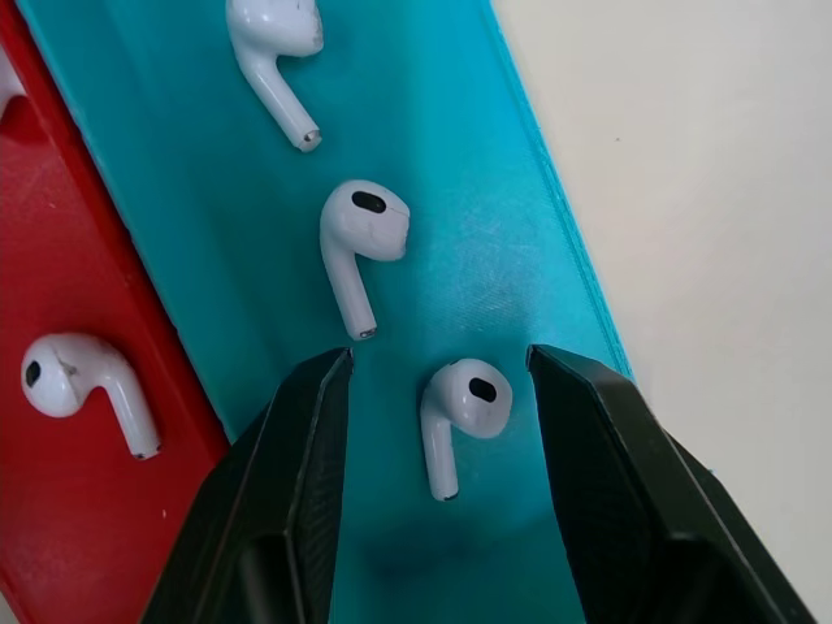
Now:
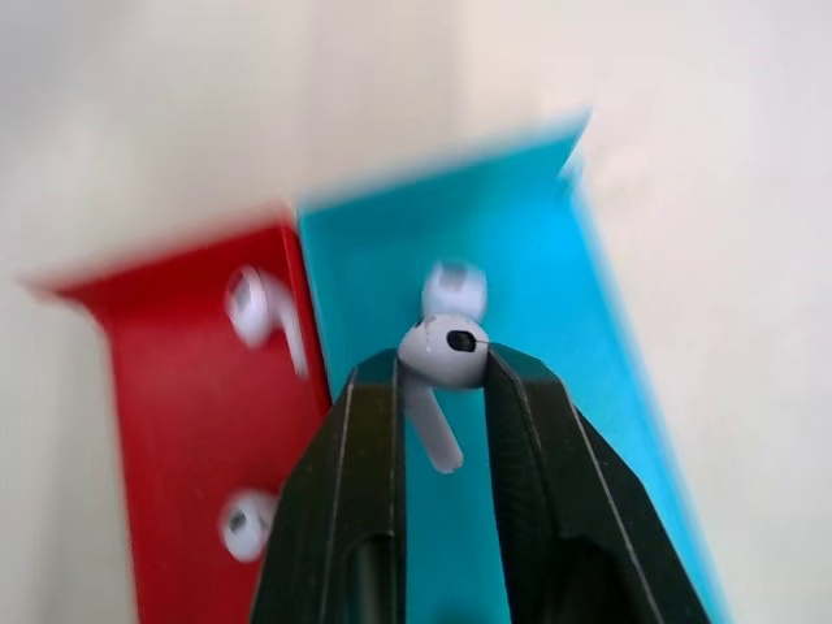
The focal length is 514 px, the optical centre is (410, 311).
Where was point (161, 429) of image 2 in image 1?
out of view
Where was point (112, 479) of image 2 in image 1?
out of view
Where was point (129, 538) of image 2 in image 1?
out of view
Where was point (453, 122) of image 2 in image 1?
out of view
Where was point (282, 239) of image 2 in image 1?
out of view
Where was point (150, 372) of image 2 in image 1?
out of view
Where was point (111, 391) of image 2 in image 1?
out of view
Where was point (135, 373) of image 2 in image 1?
out of view
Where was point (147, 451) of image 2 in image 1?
out of view
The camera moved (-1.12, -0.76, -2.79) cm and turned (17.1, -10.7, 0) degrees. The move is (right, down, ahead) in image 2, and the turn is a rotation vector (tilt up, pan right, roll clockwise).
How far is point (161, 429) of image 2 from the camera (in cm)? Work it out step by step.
In image 1: out of view, so can't triangulate
Depth ≈ 15.4 cm
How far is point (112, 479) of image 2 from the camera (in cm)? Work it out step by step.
In image 1: out of view, so can't triangulate
Depth ≈ 15.3 cm
